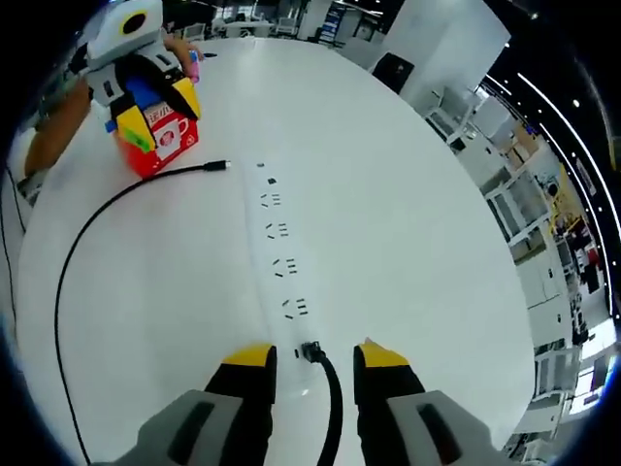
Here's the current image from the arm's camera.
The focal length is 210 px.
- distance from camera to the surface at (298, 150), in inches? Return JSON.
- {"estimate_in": 11.1}
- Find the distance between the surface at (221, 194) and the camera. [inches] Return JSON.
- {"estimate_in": 8.5}
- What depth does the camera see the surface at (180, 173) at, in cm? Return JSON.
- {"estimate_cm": 21.6}
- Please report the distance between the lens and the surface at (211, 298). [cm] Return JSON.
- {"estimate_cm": 16.7}
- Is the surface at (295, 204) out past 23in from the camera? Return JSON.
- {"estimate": false}
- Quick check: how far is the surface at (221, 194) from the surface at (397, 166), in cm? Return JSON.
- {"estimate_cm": 29.8}
